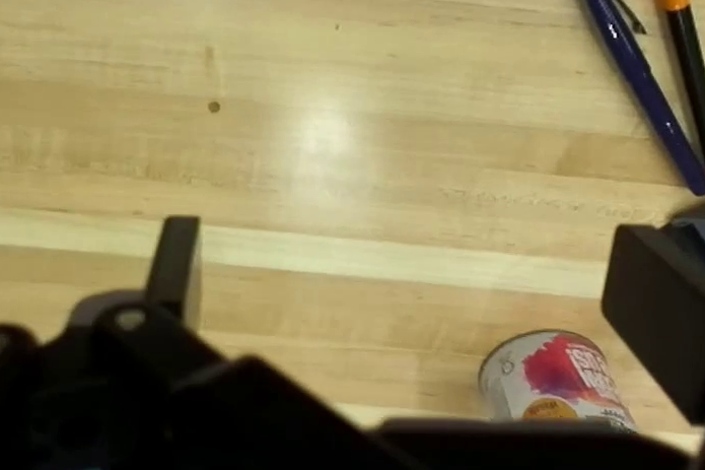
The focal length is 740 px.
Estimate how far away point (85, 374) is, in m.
0.109
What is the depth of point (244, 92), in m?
0.360
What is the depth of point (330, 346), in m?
0.448
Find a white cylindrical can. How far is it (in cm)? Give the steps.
Pixel: (548, 378)
Edge pixels: (478, 371), (613, 380)
Span in the image = sqrt((613 - 478)**2 + (380 - 371)**2) = 135 px
Physical span ~ 7.4 cm
Depth = focal length * physical span / span in the image = 740 * 7.4 / 135 = 40.6 cm
